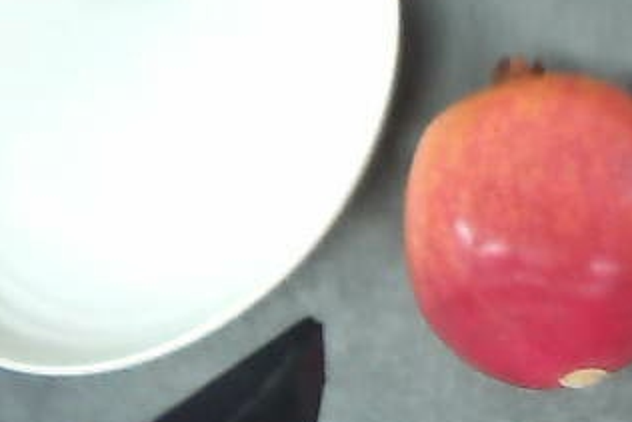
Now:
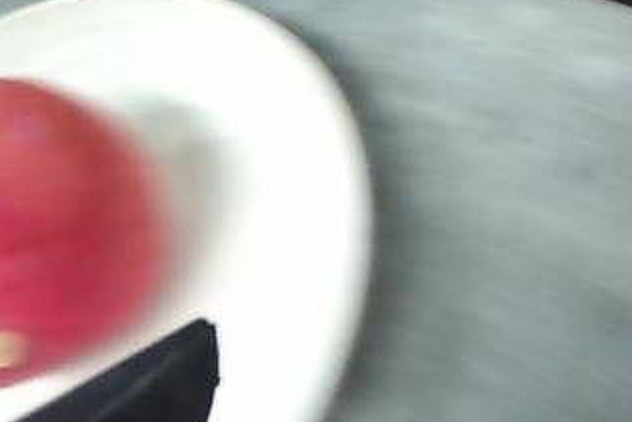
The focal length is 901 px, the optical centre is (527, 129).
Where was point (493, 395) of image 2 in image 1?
hidden
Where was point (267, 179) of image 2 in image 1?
out of view
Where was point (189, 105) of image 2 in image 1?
out of view
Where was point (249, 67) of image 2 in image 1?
out of view
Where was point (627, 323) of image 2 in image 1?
[602, 40]
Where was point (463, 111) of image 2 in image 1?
out of view
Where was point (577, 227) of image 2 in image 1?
out of view
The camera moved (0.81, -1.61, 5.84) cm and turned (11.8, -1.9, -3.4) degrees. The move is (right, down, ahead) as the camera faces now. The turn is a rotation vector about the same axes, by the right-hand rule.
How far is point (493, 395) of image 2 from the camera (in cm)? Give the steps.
Same point in image 1: hidden, so can't triangulate
Depth by eye ≈ 22.8 cm
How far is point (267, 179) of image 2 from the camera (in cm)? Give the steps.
Same point in image 1: out of view, so can't triangulate
Depth by eye ≈ 26.8 cm
